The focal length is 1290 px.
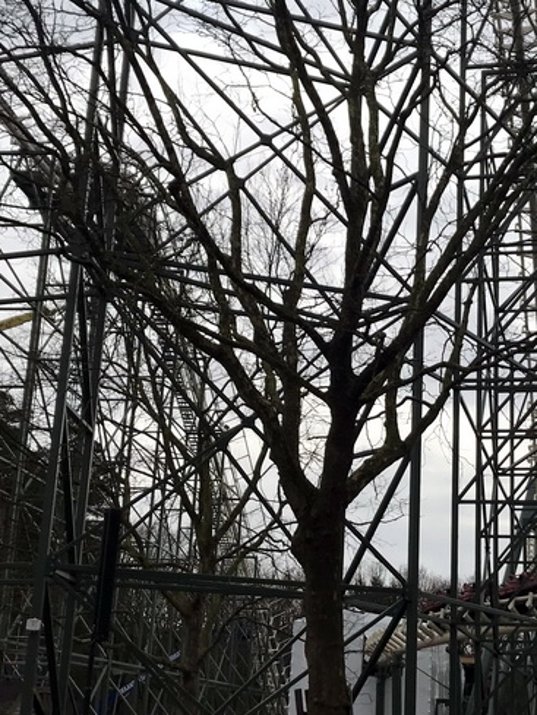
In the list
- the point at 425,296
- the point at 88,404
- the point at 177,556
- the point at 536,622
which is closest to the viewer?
the point at 425,296

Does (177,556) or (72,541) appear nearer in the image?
(72,541)

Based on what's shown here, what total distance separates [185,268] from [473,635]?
12.5 meters

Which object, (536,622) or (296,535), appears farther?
(536,622)

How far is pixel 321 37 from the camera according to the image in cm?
1460

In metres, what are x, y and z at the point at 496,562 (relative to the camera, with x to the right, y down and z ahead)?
(4.19, 3.76, 23.46)

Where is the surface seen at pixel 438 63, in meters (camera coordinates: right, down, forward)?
(1.81, -3.13, 13.78)

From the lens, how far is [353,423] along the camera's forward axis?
13427 mm

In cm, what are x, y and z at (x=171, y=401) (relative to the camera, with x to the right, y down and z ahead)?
(-177, 81, 2400)

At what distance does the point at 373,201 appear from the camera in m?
13.4

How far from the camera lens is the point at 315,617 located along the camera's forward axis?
1334cm

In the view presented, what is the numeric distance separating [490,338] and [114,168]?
10.8 m

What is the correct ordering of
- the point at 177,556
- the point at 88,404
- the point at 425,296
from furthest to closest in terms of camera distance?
the point at 177,556 > the point at 88,404 > the point at 425,296

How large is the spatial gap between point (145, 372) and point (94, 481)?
8.45 feet

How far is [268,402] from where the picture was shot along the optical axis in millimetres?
14083

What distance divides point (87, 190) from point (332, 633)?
17.9ft

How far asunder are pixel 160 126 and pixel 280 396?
5337 mm

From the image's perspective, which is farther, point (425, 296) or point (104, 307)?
point (104, 307)

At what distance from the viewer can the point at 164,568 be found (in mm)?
23673

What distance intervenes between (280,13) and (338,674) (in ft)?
22.3

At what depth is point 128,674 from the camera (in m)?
34.7

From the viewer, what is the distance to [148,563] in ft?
74.4

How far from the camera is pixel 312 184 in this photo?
14.2 metres
